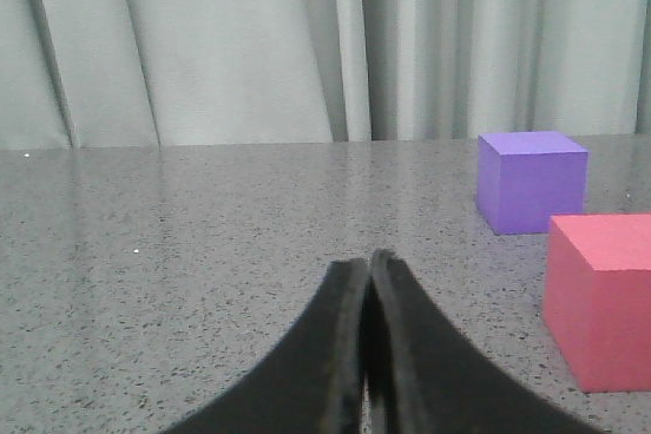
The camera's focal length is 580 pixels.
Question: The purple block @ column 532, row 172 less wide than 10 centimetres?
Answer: Yes

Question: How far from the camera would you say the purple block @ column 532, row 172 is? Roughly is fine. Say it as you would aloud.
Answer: Forty centimetres

